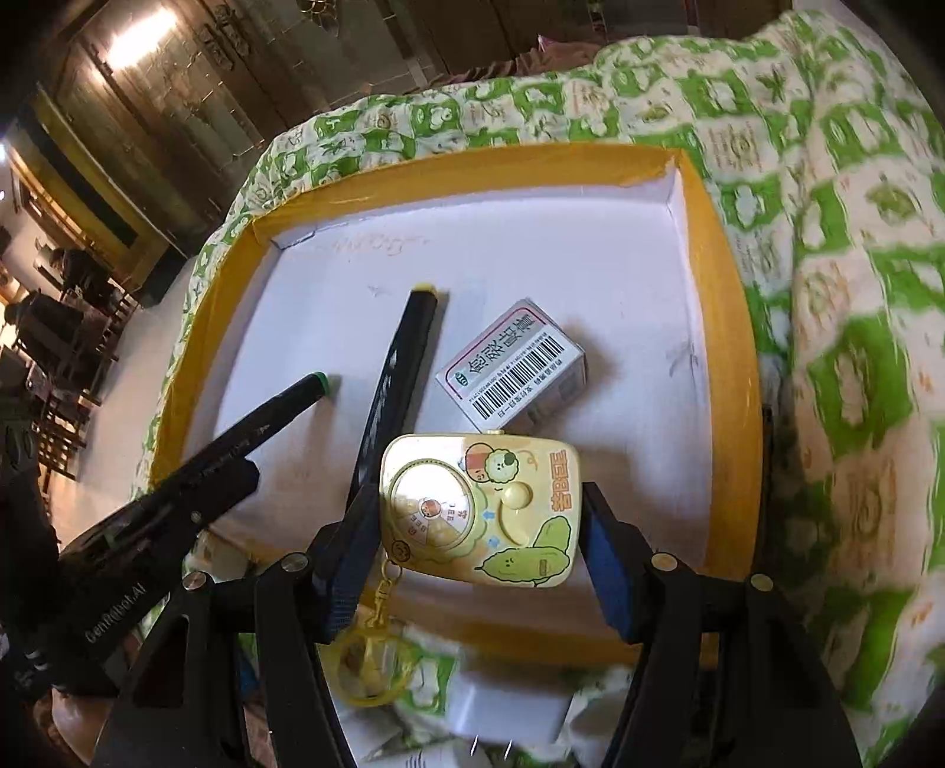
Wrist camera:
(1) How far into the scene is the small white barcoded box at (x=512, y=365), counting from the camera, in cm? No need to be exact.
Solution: Around 13 centimeters.
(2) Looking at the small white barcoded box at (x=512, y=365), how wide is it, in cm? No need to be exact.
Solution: 5 centimeters wide.
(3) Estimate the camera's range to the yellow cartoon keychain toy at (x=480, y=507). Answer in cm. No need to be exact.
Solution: I'd say 10 centimeters.
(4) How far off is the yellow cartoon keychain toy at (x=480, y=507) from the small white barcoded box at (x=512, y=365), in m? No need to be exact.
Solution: Looks like 0.05 meters.
